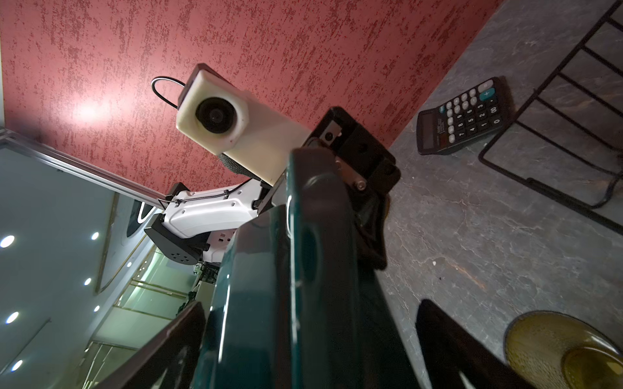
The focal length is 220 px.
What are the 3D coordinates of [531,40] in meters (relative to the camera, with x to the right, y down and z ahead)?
(0.391, -0.243, 0.381)

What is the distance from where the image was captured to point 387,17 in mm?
531

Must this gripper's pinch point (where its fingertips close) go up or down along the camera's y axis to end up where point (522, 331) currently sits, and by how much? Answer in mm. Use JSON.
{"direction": "down", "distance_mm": 68}

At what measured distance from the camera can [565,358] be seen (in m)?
0.214

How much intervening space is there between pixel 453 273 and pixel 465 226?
2.87 inches

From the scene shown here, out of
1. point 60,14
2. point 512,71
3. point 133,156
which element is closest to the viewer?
point 512,71

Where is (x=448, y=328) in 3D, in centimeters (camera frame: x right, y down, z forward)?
(4.6, 4.3, 7.1)

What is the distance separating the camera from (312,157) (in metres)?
0.067

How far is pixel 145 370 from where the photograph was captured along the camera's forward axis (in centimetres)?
6.6

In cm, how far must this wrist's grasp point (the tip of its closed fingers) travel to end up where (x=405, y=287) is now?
37.6

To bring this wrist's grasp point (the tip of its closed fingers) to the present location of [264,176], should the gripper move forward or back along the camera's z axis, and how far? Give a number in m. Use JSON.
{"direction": "forward", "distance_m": 0.071}

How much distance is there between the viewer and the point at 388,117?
0.652 meters

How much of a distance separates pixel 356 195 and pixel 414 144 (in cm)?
46.6

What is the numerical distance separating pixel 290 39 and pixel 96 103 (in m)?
0.538

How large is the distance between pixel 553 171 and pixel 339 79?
0.463 m

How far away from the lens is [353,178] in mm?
148

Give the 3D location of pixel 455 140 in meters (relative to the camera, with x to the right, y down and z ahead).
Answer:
(0.277, -0.086, 0.409)

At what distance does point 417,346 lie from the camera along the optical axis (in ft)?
1.122

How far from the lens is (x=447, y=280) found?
342 mm

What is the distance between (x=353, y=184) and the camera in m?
0.148

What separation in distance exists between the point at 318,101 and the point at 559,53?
455 millimetres

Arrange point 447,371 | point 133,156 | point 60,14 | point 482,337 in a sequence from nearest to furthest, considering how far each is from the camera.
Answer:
point 447,371 → point 482,337 → point 60,14 → point 133,156

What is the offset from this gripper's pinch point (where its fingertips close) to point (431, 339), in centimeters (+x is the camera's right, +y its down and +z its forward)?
(4.7, 0.2, -1.4)

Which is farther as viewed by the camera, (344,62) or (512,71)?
(344,62)

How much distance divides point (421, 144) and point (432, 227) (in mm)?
165

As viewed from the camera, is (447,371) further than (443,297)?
No

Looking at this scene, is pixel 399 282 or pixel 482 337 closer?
pixel 482 337
